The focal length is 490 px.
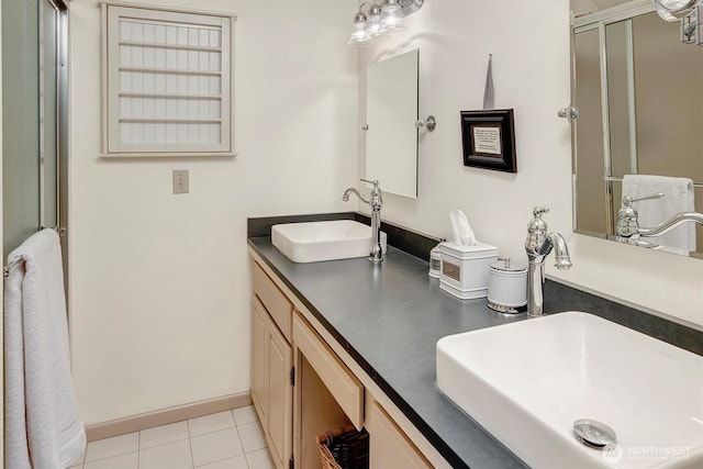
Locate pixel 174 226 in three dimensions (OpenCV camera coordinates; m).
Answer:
(-0.83, -0.04, 2.27)

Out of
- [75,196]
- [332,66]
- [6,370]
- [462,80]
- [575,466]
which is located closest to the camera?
[575,466]

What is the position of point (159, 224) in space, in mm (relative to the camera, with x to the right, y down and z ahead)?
(-883, -46, 2244)

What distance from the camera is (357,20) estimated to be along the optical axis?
2.13 meters

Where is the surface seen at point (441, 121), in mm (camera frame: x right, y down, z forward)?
(341, -431, 1856)

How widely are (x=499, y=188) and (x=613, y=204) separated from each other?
1.45ft

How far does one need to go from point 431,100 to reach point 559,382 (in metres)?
1.23

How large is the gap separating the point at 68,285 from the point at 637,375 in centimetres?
210

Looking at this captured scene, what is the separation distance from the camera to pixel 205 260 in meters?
2.35

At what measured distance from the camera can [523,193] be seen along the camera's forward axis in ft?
4.84

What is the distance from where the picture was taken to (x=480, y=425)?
32.2 inches

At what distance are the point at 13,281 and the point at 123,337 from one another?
1249mm

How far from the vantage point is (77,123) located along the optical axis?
6.70 feet

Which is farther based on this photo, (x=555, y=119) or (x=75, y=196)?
(x=75, y=196)

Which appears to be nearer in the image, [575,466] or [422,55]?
[575,466]

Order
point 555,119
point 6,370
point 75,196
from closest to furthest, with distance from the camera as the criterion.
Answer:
point 6,370, point 555,119, point 75,196

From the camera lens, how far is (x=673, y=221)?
1034 millimetres

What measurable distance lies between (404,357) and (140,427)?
5.84 feet

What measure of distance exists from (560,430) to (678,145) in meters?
0.70

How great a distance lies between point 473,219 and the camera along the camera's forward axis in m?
1.71

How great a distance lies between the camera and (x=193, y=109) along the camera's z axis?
87.6 inches

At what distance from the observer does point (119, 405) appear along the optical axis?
227cm
